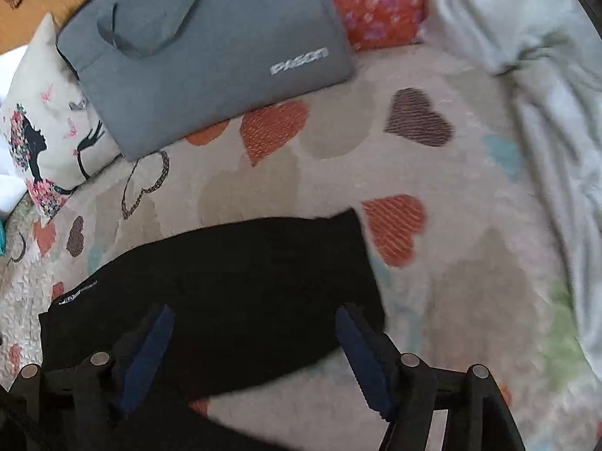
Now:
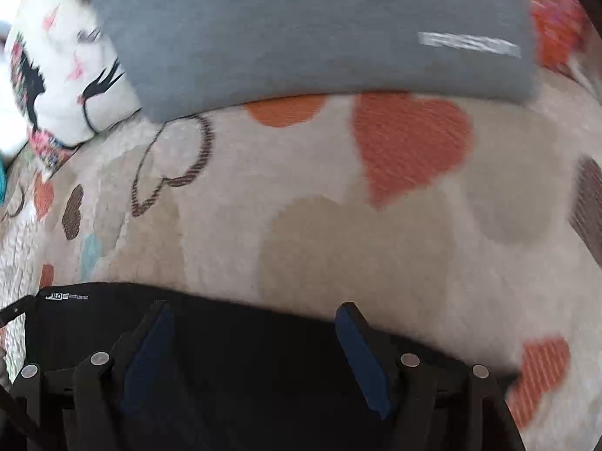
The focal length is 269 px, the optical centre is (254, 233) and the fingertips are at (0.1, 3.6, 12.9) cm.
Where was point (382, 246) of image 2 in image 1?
[258, 182]
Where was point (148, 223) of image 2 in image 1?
[135, 218]
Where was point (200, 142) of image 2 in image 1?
[162, 164]
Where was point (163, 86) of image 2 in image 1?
[134, 135]
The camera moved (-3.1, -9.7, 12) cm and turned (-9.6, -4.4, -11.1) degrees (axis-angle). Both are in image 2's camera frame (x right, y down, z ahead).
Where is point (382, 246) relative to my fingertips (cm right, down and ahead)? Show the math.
In image 1: (258, 182)
Lens distortion: small
Corrected for the turn = (258, 182) rotated by (9.6, 4.4, 11.1) degrees = (294, 137)
Shift in y = 137 - 246 = -109 px
Pixels from centre = 137 - 233 = -96 px
Depth = (focal length × move down - pixels from centre × move ahead) / shift = (269 × (-9.7) - (-96) × 12) / (-109) = (-2609.3 - (-1152)) / (-109) = -1457.3 / (-109) = 13.4 cm
Right of the camera ≈ 7.0 cm
Down from the camera ≈ 0.7 cm
Offset = (right, down, depth) - fingertips = (7.0, 0.7, 13.4) - (0.1, 3.6, 12.9) = (6.9, -2.9, 0.5) cm
Would closing now pinch that exact spot? no
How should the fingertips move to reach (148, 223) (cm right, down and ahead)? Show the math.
In image 1: (135, 218)
Lens distortion: small
Corrected for the turn = (135, 218) rotated by (9.6, 4.4, 11.1) degrees = (165, 152)
Shift in y = 152 - 223 = -71 px
Pixels from centre = 152 - 233 = -81 px
Depth = (focal length × move down - pixels from centre × move ahead) / shift = (269 × (-9.7) - (-81) × 12) / (-71) = (-2609.3 - (-972)) / (-71) = -1637.3 / (-71) = 23.1 cm
Right of the camera ≈ -9.6 cm
Down from the camera ≈ -0.9 cm
Offset = (right, down, depth) - fingertips = (-9.6, -0.9, 23.1) - (0.1, 3.6, 12.9) = (-9.7, -4.5, 10.2) cm
Would closing now pinch that exact spot? no
